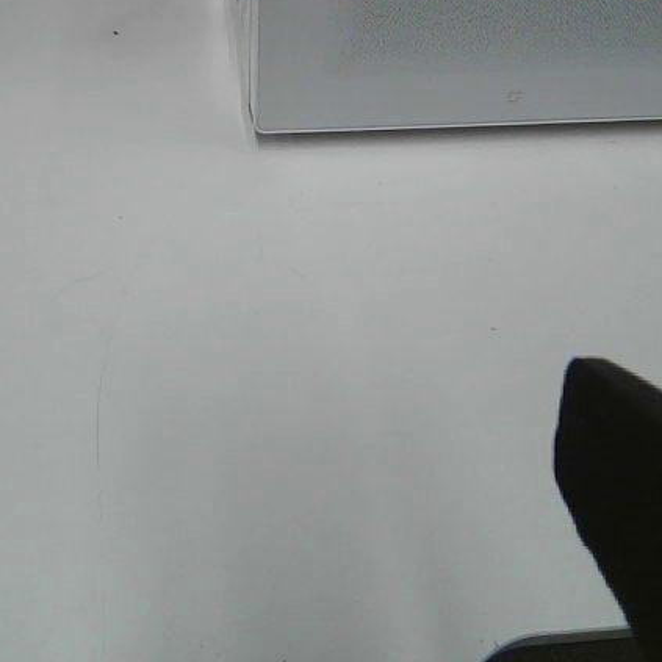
### From the wrist camera view, is the microwave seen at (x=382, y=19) on the gripper's left side? (yes/no)
no

### Guess how far the microwave is from the lens. Report lengths in centimetres.
48.0 centimetres

